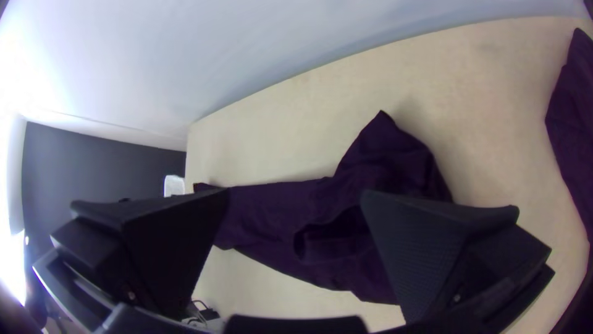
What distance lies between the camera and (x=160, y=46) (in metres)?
0.314

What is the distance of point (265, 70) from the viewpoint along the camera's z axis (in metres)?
0.426

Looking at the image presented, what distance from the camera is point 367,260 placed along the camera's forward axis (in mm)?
210

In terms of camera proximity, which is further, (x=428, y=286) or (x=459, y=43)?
(x=459, y=43)

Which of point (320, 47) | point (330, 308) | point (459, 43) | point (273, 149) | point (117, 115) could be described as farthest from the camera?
point (117, 115)

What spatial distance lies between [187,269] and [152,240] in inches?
0.95

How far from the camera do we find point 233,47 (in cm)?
34.9

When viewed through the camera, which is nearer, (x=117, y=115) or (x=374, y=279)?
(x=374, y=279)

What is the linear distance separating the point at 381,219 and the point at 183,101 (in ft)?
2.064

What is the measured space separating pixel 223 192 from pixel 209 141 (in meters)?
0.548

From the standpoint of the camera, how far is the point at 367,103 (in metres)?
0.273

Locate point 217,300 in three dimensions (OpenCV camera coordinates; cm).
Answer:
(-24.3, 48.6, 48.3)

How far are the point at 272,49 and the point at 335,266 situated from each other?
0.366 metres

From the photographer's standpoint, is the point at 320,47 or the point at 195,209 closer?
the point at 195,209

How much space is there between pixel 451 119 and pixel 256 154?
1.143 ft

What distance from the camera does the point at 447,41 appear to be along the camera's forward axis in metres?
0.197

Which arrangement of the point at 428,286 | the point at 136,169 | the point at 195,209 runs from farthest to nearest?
the point at 136,169
the point at 195,209
the point at 428,286

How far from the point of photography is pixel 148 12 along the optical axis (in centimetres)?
22.4

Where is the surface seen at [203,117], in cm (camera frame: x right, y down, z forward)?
(-33.0, -8.7, 69.6)

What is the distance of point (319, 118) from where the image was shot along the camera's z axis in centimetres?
32.7

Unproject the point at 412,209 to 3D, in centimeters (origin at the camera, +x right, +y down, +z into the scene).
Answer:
(3.9, 2.3, 6.2)

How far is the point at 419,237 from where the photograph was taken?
0.057m

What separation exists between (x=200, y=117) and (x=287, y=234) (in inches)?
21.92
